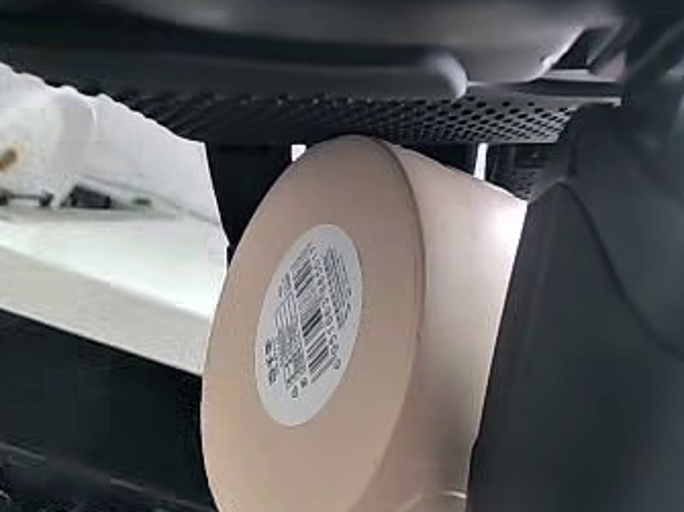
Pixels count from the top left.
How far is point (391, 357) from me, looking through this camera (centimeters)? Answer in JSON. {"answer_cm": 8.7}
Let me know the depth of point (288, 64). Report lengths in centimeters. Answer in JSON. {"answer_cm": 5.9}
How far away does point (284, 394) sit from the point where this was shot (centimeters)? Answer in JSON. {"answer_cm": 10.6}
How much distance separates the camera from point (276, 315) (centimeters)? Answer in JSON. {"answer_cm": 11.3}
